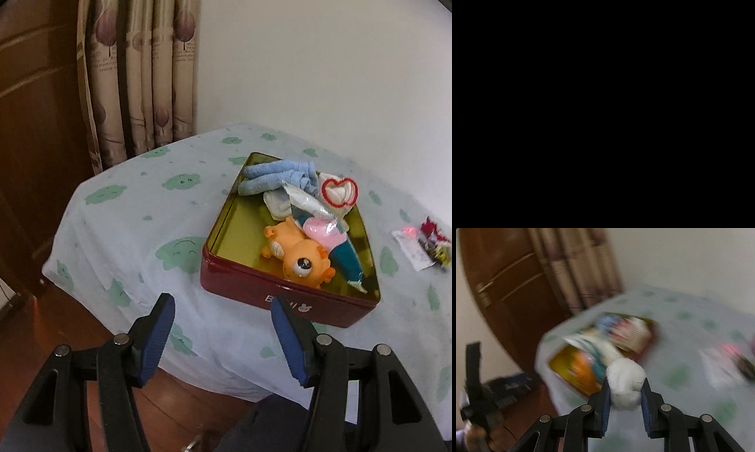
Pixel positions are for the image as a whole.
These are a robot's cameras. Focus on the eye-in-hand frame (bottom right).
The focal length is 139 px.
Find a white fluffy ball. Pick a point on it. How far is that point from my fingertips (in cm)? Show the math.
Where the fingertips would meet: at (626, 386), depth ≈ 12.9 cm
White fluffy ball: at (625, 384), depth ≈ 10.1 cm
Forward = object depth - fingertip depth = 10.1 - 12.9 = -2.8 cm
Right of the fingertips ≈ -0.1 cm
Down from the fingertips ≈ -0.9 cm
Straight-line distance = √(forward² + right² + down²) = √((-2.8)² + (-0.1)² + (-0.9)²) = 2.9 cm
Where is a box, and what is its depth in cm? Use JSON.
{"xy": [604, 351], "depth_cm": 26.2}
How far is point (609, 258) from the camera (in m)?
0.756
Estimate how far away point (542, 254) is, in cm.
55.0
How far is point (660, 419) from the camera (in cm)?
7.1
